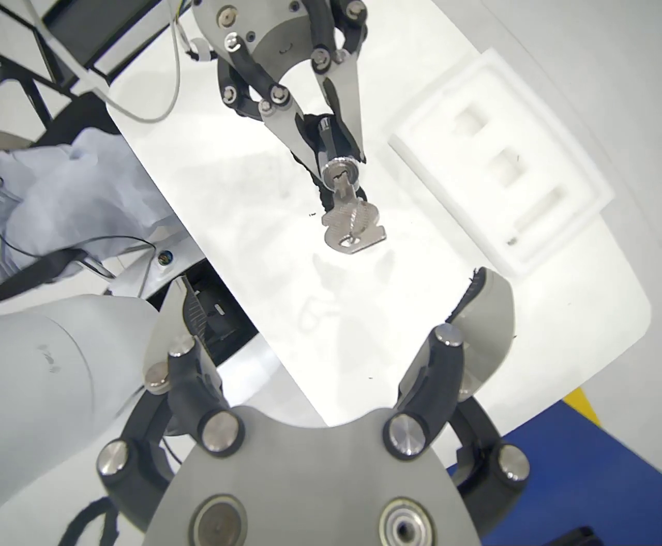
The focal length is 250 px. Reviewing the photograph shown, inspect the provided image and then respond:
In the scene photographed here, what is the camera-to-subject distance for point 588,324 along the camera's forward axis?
0.394 meters

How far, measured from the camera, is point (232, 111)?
44.8cm

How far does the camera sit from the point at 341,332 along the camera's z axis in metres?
0.446

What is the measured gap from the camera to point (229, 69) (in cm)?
13.1

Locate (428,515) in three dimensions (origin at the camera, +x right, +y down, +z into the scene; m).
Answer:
(0.021, 0.050, 0.044)

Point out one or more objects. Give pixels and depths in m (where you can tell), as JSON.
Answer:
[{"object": "key", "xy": [354, 223]}, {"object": "white foam tray", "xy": [501, 191], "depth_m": 0.375}]

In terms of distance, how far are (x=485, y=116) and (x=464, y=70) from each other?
0.079m

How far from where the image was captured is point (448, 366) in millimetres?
71

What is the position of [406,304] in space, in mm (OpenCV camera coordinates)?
(144, 76, 431)

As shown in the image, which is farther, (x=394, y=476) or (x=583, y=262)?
(x=583, y=262)

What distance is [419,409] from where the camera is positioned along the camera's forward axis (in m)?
0.063

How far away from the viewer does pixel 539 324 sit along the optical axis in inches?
15.95

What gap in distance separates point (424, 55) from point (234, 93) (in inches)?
17.39

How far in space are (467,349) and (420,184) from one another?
1.310 feet

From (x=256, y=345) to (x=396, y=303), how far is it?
1.534 ft

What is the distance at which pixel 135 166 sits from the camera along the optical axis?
1.569 feet

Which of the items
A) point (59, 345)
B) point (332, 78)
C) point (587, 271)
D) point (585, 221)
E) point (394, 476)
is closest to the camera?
point (394, 476)

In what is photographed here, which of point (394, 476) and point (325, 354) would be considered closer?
point (394, 476)
